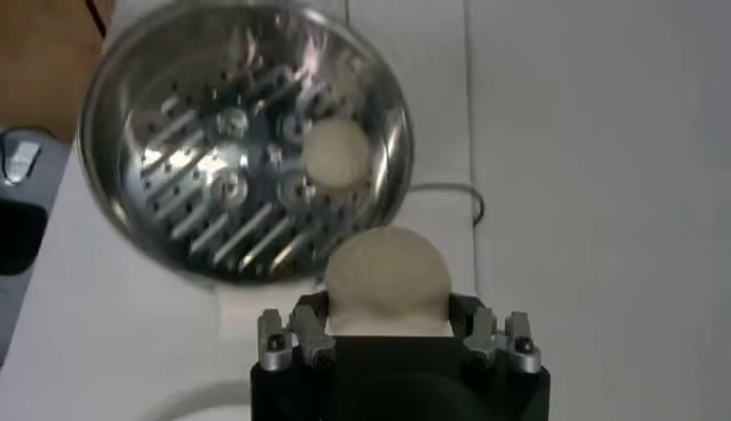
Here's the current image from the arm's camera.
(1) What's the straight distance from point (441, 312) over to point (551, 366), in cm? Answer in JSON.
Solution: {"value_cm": 48.1}
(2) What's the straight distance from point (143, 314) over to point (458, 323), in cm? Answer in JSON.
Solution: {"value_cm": 43.6}
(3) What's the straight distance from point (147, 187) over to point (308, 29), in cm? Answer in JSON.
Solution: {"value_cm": 24.2}
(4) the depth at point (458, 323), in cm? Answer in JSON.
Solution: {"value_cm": 20.5}
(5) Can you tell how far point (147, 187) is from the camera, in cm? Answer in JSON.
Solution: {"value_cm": 38.4}
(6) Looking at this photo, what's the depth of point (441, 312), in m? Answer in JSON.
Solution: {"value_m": 0.222}
